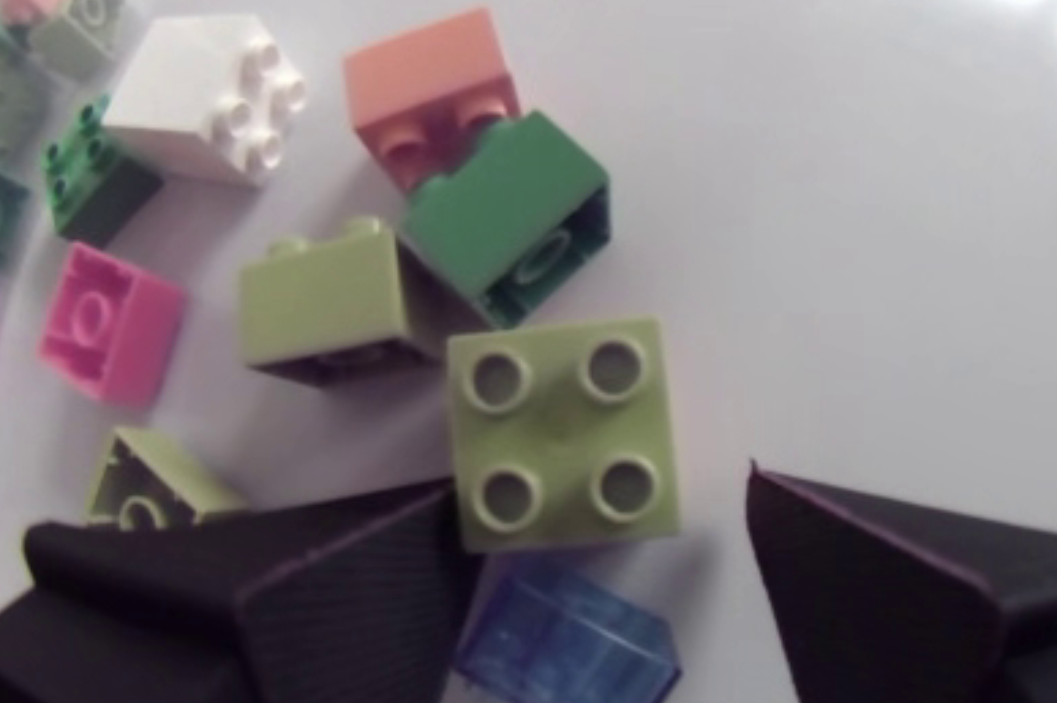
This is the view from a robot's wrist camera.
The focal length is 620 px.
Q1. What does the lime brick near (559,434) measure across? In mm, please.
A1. approx. 30 mm

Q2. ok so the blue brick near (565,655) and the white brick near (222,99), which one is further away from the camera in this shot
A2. the white brick

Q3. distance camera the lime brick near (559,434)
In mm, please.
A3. approx. 80 mm

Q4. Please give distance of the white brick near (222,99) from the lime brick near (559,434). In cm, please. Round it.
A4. approx. 11 cm

